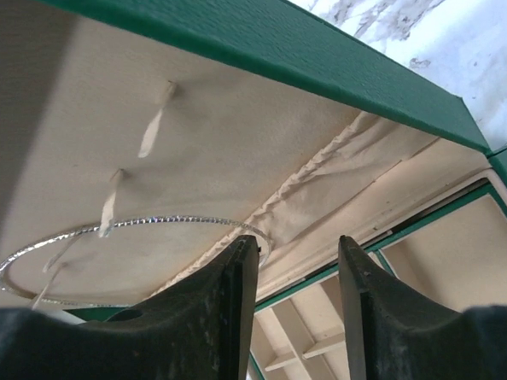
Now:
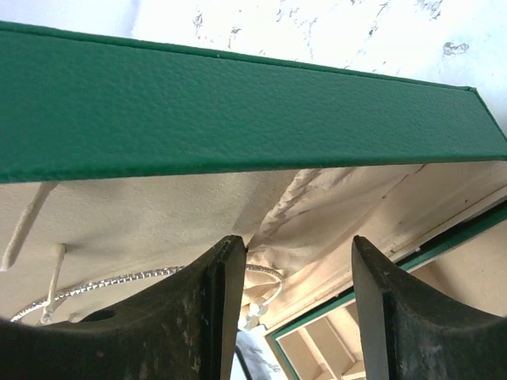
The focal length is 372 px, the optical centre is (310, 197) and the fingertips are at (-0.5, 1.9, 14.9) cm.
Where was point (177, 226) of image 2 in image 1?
[214, 175]
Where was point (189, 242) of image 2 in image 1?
[211, 197]
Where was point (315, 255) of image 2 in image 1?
[306, 227]
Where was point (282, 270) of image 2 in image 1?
[273, 241]
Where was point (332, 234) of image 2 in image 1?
[328, 207]
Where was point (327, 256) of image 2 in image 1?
[313, 233]
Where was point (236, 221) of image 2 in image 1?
[257, 182]
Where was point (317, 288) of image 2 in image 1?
[294, 266]
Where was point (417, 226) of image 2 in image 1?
[402, 206]
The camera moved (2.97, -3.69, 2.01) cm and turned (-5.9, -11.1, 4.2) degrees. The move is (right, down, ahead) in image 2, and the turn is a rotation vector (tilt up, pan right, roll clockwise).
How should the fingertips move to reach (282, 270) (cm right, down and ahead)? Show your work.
Same point in image 1: (273, 241)
Lens distortion: small
With the camera's turn undone = (273, 241) rotated by (5.9, 11.1, -4.2) degrees = (347, 202)
Shift in y = 202 - 270 = -68 px
Pixels from centre = 202 - 197 = 5 px
Depth = (focal length · move down - pixels from centre · move ahead) / shift = (372 · (-3.69) - 5 · 2.01) / (-68) = (-1372.68 - 10.05) / (-68) = -1382.73 / (-68) = 20.3 cm
Right of the camera = (x - centre x) · depth / focal length = (282 - 310) · 20.3 / 372 = -1.5 cm
Down from the camera = (y - centre y) · depth / focal length = (270 - 197) · 20.3 / 372 = 4.0 cm
From the fingertips = (right, down, depth) - fingertips = (-1.5, 4.0, 20.3) - (-0.5, 1.9, 14.9) = (-1.0, 2.1, 5.4) cm
Would closing now pinch that exact spot? no
